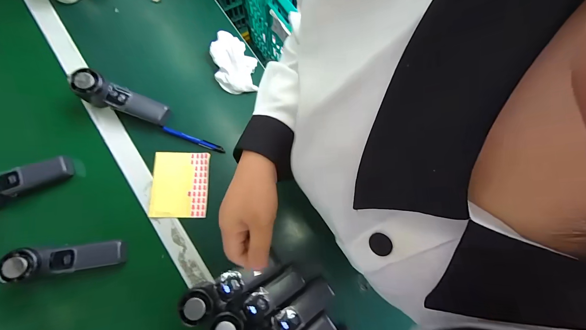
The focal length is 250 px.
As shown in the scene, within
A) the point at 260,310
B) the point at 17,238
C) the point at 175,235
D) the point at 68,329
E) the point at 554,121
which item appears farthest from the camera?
the point at 17,238

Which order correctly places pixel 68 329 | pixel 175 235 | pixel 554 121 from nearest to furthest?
1. pixel 554 121
2. pixel 175 235
3. pixel 68 329

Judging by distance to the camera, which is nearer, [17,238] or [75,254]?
[75,254]

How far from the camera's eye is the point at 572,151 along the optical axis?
0.416 feet

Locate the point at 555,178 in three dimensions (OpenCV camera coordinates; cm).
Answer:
(14.0, 0.7, 13.3)

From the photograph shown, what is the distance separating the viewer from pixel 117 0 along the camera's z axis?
1.731 ft

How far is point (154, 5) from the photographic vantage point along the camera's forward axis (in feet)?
1.777

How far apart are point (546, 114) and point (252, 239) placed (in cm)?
23.1

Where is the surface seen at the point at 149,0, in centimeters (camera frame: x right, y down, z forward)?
(-30.9, -35.4, 53.6)

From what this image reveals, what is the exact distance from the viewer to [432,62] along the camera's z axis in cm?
13.6

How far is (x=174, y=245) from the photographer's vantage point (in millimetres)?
444

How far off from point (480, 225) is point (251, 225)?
0.181 meters

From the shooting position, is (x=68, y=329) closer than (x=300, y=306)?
No

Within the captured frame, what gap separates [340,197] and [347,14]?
0.132m

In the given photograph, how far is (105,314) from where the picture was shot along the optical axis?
0.548 m

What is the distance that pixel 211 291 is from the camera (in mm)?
394

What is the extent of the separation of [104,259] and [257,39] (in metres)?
0.708

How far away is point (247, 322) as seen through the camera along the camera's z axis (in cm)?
39.3

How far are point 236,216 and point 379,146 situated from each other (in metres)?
0.150

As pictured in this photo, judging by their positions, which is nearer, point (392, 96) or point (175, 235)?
point (392, 96)

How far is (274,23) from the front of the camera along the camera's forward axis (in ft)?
2.029

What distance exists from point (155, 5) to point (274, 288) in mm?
630

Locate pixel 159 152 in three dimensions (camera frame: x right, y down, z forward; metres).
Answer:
(-0.254, -0.023, 0.472)
